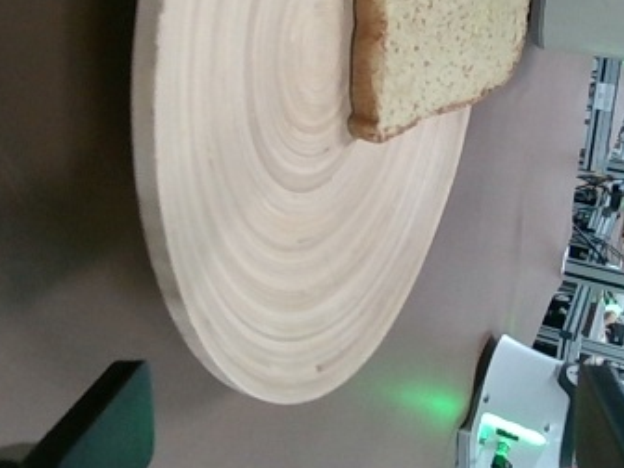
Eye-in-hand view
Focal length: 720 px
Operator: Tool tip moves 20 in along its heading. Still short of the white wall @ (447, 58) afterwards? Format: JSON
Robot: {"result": null}
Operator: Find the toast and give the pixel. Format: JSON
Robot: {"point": [444, 15]}
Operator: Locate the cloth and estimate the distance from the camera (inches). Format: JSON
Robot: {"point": null, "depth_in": null}
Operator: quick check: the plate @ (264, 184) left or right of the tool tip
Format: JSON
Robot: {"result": "left"}
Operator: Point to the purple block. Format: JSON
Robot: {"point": null}
